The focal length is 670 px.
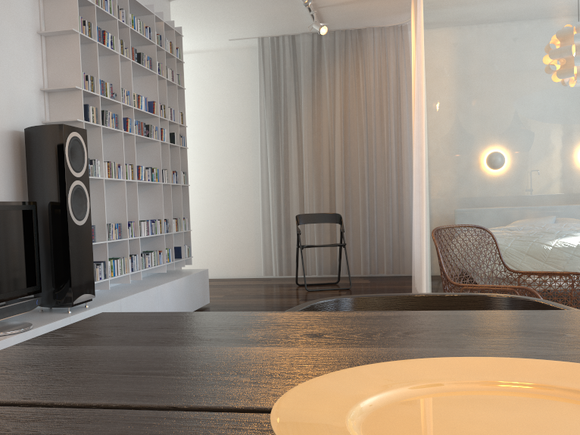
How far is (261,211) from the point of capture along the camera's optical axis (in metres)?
7.75

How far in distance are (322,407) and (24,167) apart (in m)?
3.50

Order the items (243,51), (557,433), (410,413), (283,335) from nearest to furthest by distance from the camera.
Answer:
(557,433)
(410,413)
(283,335)
(243,51)

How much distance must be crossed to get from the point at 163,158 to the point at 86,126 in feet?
4.23

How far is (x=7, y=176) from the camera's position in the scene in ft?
11.5

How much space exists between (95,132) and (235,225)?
4075 mm

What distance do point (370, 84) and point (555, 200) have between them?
345 centimetres

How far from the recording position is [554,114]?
441 cm

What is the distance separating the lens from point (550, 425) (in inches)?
20.2

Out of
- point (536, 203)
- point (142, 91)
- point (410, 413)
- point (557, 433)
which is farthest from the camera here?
point (142, 91)

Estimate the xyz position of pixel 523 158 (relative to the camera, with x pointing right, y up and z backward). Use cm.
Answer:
(151, 38, -445)

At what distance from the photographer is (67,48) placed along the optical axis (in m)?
3.93

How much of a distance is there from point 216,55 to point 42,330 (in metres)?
5.61

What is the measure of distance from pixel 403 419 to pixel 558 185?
13.9 ft

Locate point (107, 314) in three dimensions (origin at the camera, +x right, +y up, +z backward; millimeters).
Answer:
(-316, -168, -1137)

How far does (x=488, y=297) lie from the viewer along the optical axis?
1.30 meters

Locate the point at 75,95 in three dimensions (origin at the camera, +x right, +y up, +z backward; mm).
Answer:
(-1266, 721, -3926)

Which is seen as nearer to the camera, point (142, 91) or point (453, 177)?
point (453, 177)

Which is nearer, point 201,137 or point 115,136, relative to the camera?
point 115,136

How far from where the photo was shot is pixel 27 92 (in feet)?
12.3

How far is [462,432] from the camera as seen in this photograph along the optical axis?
0.50 meters

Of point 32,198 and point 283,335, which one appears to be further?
point 32,198

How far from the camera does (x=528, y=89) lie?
4.44 m
